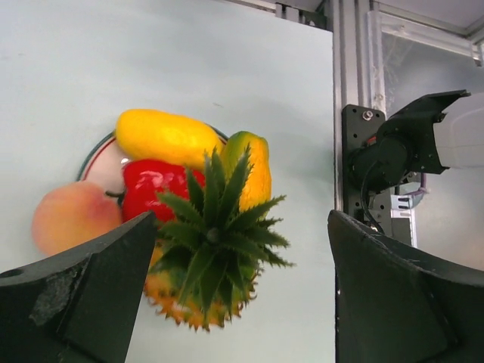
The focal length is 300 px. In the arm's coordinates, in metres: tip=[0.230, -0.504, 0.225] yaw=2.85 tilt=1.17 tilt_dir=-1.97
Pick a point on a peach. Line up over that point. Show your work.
Peach: pixel (74, 213)
Going straight down, the gripper lands at: (231, 225)
Gap right in the image ≈ -0.115 m
Gap up in the image ≈ 0.021 m
Image right, in the arm's axes = (cos(yaw), sin(yaw)) = (cos(2.85), sin(2.85)) = (-0.958, 0.287)
Image up, in the arm's axes = (-sin(yaw), cos(yaw)) = (-0.287, -0.958)
Move = gap right × image right + gap up × image up = -0.115 × (-0.958, 0.287) + 0.021 × (-0.287, -0.958) = (0.104, -0.053) m
Target = tip + move = (0.230, -0.504) + (0.104, -0.053) = (0.334, -0.557) m
Distance to move = √(0.104² + (-0.053)²) = 0.117 m
Lined up before moving (within 0.02 m)? 0.117 ≥ 0.02, so no
